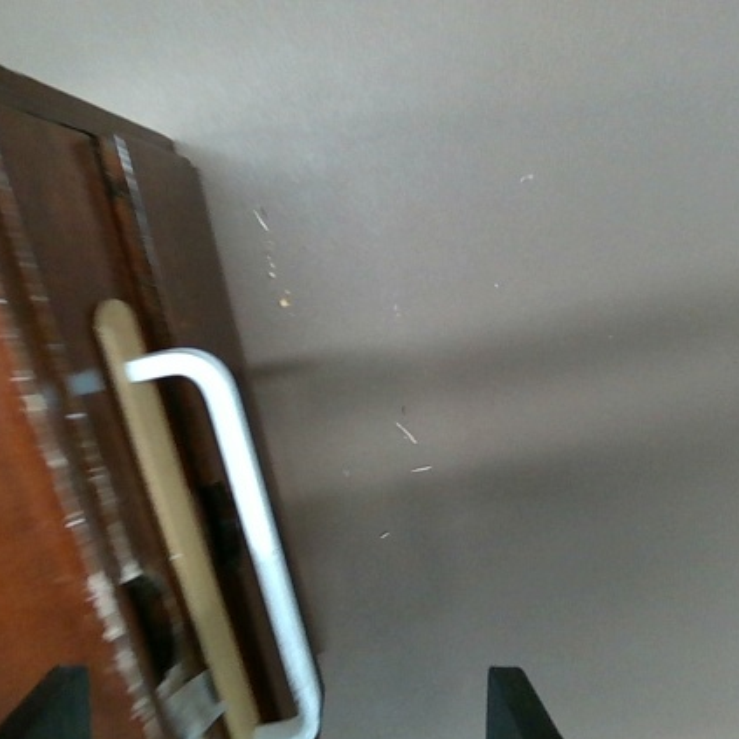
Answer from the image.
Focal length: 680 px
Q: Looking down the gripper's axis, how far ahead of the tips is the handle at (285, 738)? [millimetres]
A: 88 millimetres
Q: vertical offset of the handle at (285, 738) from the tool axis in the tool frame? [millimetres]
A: down by 64 millimetres
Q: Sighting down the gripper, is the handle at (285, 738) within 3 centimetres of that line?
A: no
